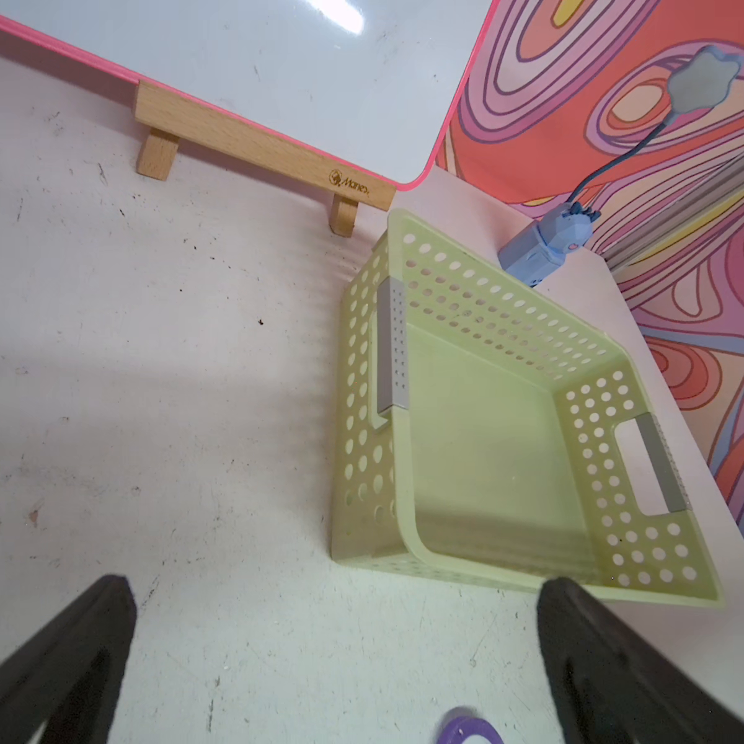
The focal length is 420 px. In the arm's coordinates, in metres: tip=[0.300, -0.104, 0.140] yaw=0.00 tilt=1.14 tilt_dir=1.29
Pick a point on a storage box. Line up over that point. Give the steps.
Storage box: pixel (482, 438)
Where the gripper would land: (188, 632)
Error right in the image ~ 0.219 m
Error up in the image ~ 0.139 m
Image right, in the arm's axes = (cos(yaw), sin(yaw)) = (cos(0.00), sin(0.00)) = (1.000, 0.000)
Image up, in the arm's axes = (-sin(yaw), cos(yaw)) = (0.000, 1.000)
Move = error right * image right + error up * image up = 0.219 * (1.000, 0.000) + 0.139 * (0.000, 1.000) = (0.219, 0.139) m
Target = tip + move = (0.300, -0.104) + (0.219, 0.139) = (0.519, 0.035) m
Length of the move = sqrt(0.219**2 + 0.139**2) = 0.259 m
Lined up before moving (within 0.02 m)? 0.259 >= 0.02, so no
